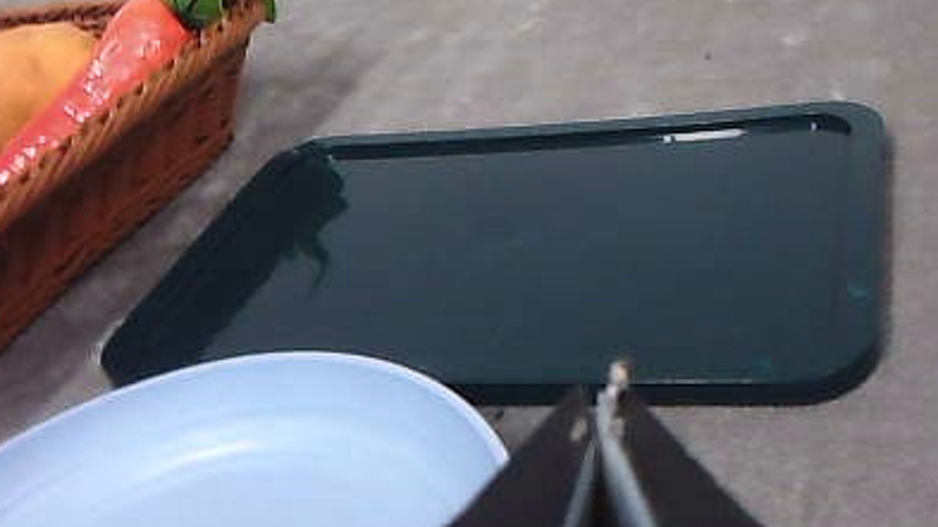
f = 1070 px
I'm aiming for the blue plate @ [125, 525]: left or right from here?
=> Left
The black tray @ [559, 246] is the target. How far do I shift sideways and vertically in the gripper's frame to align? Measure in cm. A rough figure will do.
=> Left 1 centimeter; down 8 centimeters
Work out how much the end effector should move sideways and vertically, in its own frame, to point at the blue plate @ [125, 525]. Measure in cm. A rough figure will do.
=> Left 14 centimeters; down 12 centimeters
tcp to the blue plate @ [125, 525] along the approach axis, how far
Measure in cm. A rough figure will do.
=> 15 centimeters
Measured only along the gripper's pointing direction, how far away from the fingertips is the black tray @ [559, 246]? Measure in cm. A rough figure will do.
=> 25 centimeters
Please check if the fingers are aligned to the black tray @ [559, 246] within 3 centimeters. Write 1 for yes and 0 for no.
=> 0
